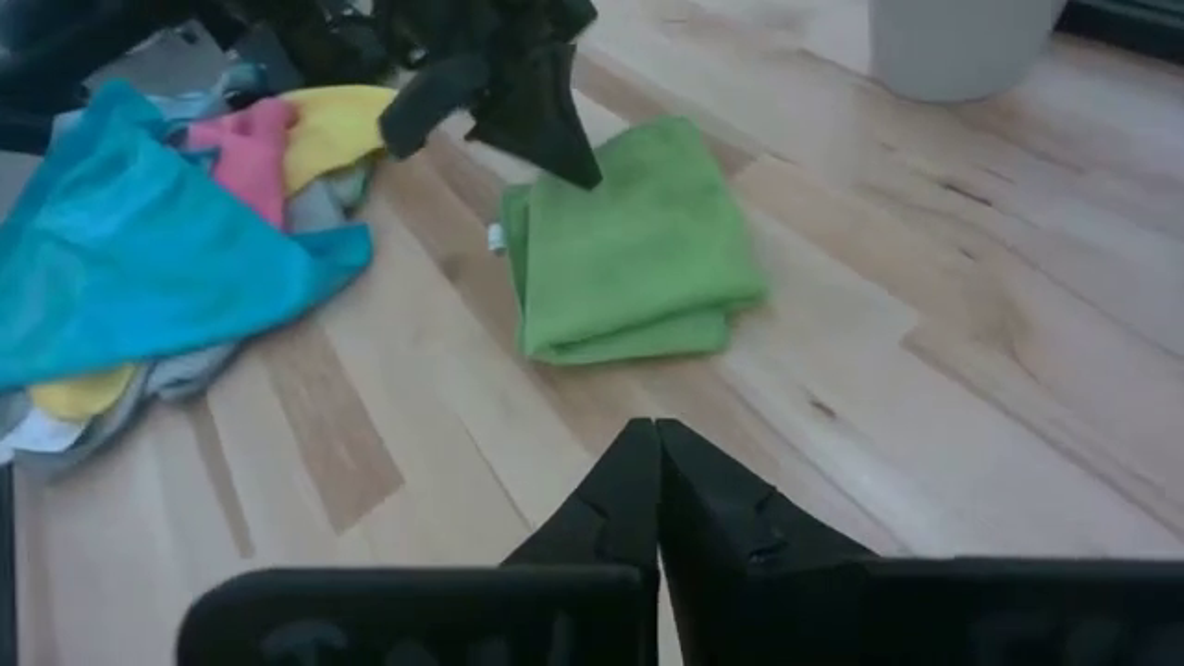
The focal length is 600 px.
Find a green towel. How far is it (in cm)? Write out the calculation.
Pixel: (631, 252)
Opposite edges: (511, 259), (743, 227)
Apparent size = √((743 − 511)² + (259 − 227)²) = 234 px
True size ≈ 14.6 cm
Distance = focal length × true size / apparent size = 600 × 14.6 / 234 = 37.4 cm
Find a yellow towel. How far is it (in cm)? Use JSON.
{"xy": [76, 398], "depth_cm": 40.2}
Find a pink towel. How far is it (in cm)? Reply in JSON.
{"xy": [248, 132], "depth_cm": 46.4}
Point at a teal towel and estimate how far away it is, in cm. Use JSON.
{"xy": [150, 274], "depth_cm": 41.5}
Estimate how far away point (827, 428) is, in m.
0.285
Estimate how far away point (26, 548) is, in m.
0.374
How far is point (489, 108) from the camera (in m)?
0.328
